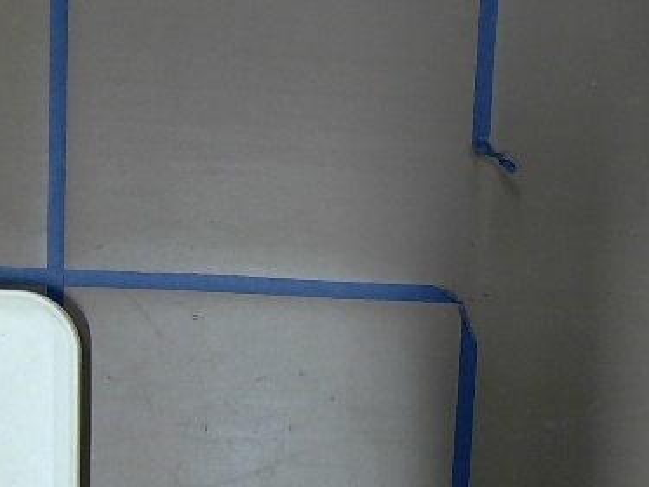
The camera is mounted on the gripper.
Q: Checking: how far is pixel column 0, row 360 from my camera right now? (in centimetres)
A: The depth is 48.8 cm.
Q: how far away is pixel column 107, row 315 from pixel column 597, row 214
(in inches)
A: Looks like 11.4 in.
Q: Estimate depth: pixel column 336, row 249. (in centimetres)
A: Depth: 46.6 cm.
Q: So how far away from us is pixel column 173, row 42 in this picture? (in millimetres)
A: About 465 mm.
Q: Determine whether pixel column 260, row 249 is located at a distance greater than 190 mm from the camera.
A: yes
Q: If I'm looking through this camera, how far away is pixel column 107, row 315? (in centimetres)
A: 48.3 cm.
